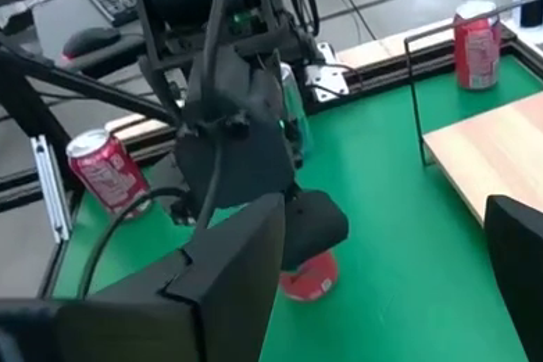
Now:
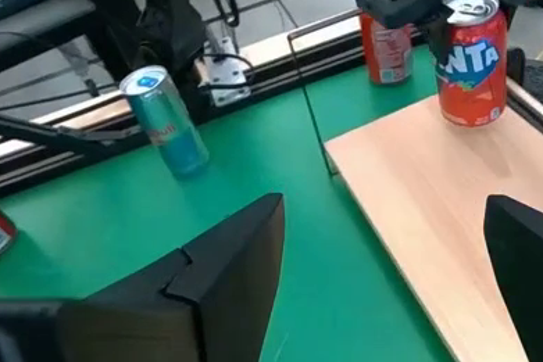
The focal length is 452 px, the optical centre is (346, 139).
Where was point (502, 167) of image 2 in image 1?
out of view
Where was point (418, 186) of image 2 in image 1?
[511, 175]
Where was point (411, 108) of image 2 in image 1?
[502, 110]
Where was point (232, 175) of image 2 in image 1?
[336, 161]
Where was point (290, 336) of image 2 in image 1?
[395, 294]
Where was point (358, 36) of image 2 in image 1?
[447, 46]
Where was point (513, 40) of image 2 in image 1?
out of view
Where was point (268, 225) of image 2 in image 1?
on the gripper
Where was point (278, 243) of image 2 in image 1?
on the gripper
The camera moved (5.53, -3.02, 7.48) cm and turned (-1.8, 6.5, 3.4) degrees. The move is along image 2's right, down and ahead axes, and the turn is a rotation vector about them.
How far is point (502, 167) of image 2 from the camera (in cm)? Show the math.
In image 1: out of view, so can't triangulate
Estimated depth ≈ 43.3 cm
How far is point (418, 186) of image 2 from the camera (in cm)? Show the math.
In image 1: (511, 175)
Lens distortion: small
Without the rotation = (511, 175) rotated by (1.8, -6.5, -3.4) degrees = (456, 152)
Parallax in x = 456 − 418 = 38 px
Pixels from centre = 456 − 346 = 110 px
Depth = (focal length × move right − pixels from centre × move ahead) ÷ parallax = (452 × 5.53 − 110 × 7.48) ÷ 38 = (2499.56 − 822.8) ÷ 38 = 1676.76 ÷ 38 = 44.1 cm
